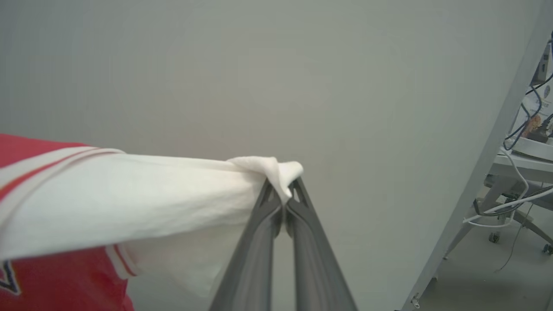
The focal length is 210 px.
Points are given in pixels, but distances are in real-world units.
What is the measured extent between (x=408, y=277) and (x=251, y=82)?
0.496 meters

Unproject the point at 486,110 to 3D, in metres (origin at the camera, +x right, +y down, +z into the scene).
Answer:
(0.331, -0.071, 0.320)

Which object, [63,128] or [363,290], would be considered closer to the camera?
[63,128]

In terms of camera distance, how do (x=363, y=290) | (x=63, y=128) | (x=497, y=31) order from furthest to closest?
1. (x=363, y=290)
2. (x=63, y=128)
3. (x=497, y=31)

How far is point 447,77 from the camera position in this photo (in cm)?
31.0

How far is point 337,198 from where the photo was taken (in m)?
0.383

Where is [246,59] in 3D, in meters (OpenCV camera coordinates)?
(-0.045, -0.150, 0.328)

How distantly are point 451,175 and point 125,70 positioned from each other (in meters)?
0.580

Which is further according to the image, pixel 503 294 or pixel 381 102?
pixel 503 294

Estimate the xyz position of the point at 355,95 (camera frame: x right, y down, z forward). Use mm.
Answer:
(125, -94, 331)

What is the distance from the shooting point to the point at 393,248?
408 mm

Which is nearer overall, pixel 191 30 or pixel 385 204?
pixel 191 30

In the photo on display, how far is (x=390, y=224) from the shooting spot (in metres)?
0.390

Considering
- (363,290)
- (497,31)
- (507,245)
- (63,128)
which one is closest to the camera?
(497,31)

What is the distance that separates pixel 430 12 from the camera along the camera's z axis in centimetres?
28.6

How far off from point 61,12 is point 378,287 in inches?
30.44

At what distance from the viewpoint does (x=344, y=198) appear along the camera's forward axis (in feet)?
1.253

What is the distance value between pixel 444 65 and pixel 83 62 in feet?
1.901

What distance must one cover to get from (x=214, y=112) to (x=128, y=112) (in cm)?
15.5

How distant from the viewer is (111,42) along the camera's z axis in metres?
0.333

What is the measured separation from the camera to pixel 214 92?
13.66 inches

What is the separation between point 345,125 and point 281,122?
0.106 m

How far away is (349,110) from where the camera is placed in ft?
1.107
